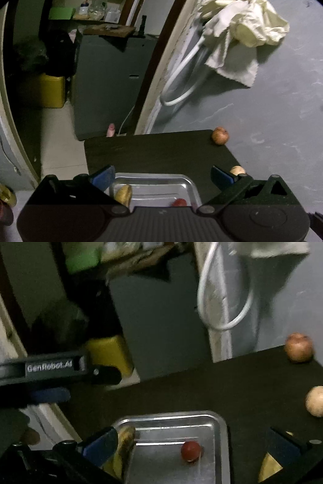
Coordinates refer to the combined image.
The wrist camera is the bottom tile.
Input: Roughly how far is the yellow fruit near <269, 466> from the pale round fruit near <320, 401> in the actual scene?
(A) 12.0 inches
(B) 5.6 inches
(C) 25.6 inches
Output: B
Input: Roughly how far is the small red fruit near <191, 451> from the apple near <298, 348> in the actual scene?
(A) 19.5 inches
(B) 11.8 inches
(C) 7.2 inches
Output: B
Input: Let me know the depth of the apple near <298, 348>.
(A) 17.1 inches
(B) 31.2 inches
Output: A
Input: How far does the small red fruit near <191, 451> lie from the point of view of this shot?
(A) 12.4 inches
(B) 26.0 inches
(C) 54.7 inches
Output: A
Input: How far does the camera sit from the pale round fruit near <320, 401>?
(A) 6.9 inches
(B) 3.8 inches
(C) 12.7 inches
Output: C
